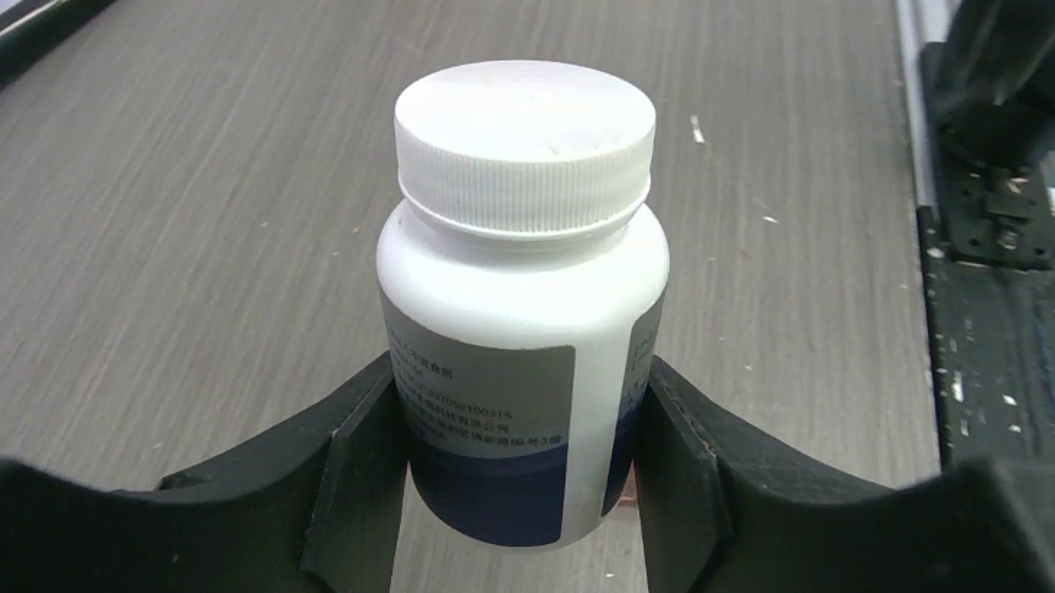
Prompt: Would you mind estimating how wide the white cap is, in millimeters?
Response: 36 mm

Prompt: Find the distance between the white bottle and the camera. (Unit: millimeters)
Response: 89 mm

Prompt: Tell me how long the white bottle is, end to end. (Unit: millimeters)
Response: 92 mm

Prompt: Looking at the white bottle, how wide is it, in millimeters?
Response: 44 mm

Prompt: For this image, determine the depth of the white cap. (Unit: millimeters)
Response: 86 mm

Prompt: What distance separates the label near 485,396 from the camera, in millimeters?
Response: 99 mm

